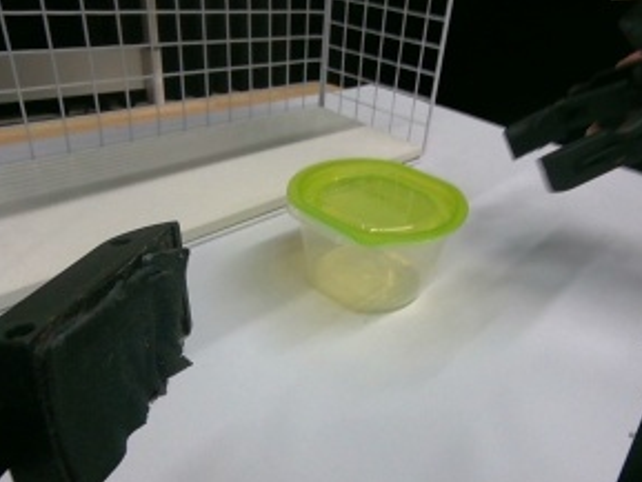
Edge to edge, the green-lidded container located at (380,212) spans 9.5 cm.
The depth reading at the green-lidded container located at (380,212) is 30.7 cm.
